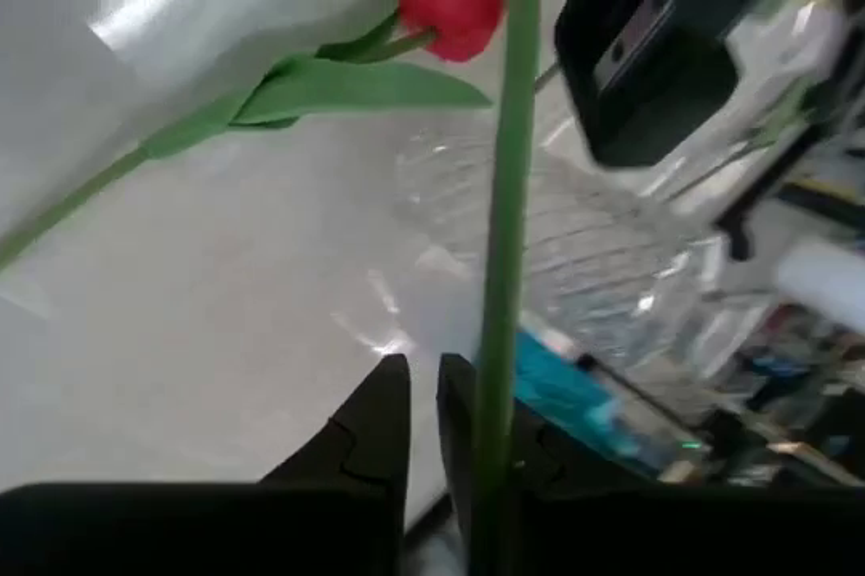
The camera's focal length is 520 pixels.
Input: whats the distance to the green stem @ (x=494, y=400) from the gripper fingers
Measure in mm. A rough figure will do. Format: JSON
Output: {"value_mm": 35}
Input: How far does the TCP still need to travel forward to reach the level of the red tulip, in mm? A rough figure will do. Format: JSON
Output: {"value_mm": 86}
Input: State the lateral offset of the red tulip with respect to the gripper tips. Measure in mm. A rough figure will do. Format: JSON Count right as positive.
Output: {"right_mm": 17}
